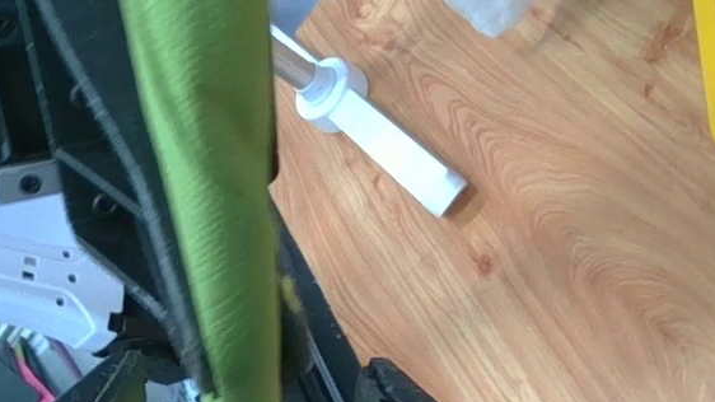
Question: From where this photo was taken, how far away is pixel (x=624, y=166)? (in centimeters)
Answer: roughly 51 cm

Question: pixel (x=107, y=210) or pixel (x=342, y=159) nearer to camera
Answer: pixel (x=107, y=210)

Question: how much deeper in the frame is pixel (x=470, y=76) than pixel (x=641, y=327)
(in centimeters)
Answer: roughly 15 cm

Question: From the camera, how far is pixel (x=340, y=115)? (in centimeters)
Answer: roughly 67 cm

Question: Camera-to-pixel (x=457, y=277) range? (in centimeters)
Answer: roughly 56 cm

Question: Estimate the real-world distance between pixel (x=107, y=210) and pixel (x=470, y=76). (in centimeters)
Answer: roughly 44 cm

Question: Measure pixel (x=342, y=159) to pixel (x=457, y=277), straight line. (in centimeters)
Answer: roughly 17 cm

